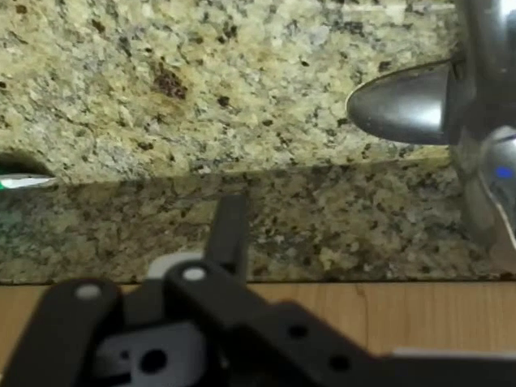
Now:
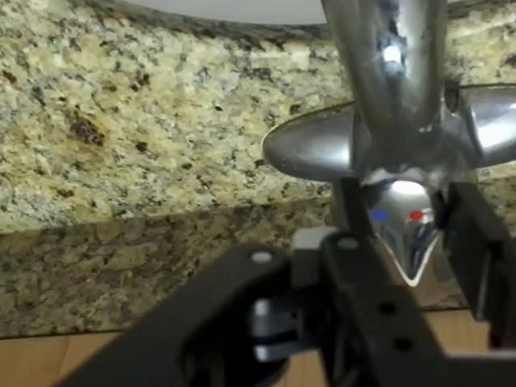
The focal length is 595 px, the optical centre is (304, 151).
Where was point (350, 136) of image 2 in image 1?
[442, 95]
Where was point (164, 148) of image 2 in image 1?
[246, 104]
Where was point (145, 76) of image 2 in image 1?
[233, 28]
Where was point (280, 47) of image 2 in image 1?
[374, 0]
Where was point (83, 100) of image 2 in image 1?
[169, 51]
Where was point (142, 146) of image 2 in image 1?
[224, 100]
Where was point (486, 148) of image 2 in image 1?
out of view
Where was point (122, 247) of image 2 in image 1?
[199, 201]
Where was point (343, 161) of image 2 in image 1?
[432, 121]
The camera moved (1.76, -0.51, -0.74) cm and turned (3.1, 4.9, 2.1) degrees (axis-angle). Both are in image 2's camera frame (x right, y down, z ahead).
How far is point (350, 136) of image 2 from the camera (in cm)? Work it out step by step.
Same point in image 1: (442, 95)
Lens distortion: small
With the camera's turn undone = (442, 95) rotated by (-3.1, -4.9, -2.1) degrees = (387, 124)
Shift in x = 387 - 350 = 37 px
Pixels from centre = 387 - 304 = 83 px
Depth = (focal length * move right - pixels from centre * move ahead) / shift = (595 * 1.76 - 83 * (-0.74)) / 37 = (1047.2 - (-61.42)) / 37 = 1108.62 / 37 = 30.0 cm
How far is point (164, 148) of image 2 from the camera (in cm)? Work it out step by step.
Same point in image 1: (246, 104)
Lens distortion: small
With the camera's turn undone = (246, 104) rotated by (-3.1, -4.9, -2.1) degrees = (193, 139)
Shift in x = 193 - 164 = 29 px
Pixels from centre = 193 - 304 = -111 px
Depth = (focal length * move right - pixels from centre * move ahead) / shift = (595 * 1.76 - (-111) * (-0.74)) / 29 = (1047.2 - 82.14) / 29 = 965.06 / 29 = 33.3 cm
